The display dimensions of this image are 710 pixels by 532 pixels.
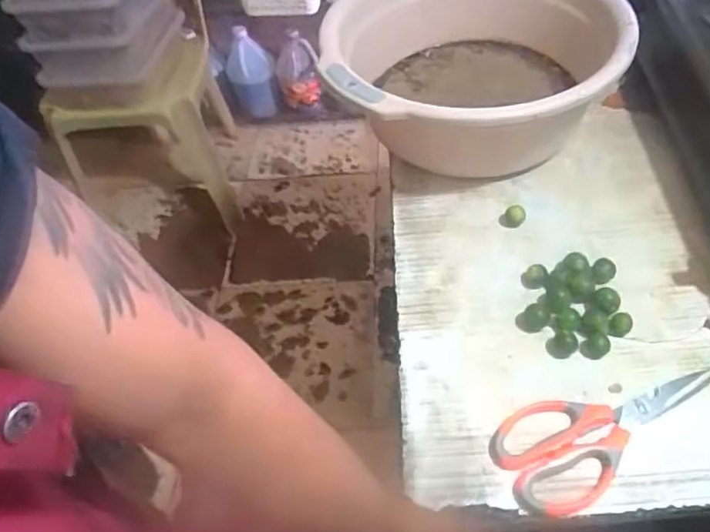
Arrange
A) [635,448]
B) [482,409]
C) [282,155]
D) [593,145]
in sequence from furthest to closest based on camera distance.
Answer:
[282,155] > [593,145] > [482,409] > [635,448]

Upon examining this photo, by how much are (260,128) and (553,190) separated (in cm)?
166.5

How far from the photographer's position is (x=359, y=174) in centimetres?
195.1

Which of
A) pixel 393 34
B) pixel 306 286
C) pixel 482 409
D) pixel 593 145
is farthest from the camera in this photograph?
pixel 306 286

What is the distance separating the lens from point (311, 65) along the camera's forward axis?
6.358 feet

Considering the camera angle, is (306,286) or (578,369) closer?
(578,369)

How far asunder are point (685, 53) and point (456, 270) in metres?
0.420

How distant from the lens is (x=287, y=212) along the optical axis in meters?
1.885

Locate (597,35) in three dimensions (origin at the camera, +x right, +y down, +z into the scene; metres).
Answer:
(0.294, -0.281, 0.711)

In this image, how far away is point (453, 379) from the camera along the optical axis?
0.549 m

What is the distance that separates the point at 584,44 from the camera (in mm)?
726

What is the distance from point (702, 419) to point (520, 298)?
18.4 cm

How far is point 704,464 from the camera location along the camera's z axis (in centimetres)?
46.5

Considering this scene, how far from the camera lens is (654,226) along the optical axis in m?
0.618

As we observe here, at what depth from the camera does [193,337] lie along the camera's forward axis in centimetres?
31.1

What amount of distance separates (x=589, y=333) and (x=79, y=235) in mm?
434

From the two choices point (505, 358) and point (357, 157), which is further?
point (357, 157)

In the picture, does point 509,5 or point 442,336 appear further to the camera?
point 509,5

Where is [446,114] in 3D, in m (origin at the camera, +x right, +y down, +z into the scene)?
(0.088, -0.145, 0.577)

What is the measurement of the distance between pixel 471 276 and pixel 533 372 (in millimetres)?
121

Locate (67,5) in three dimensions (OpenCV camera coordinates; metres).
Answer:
(-0.628, -0.576, 1.395)

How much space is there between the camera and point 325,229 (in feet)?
6.015

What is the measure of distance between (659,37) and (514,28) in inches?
7.20
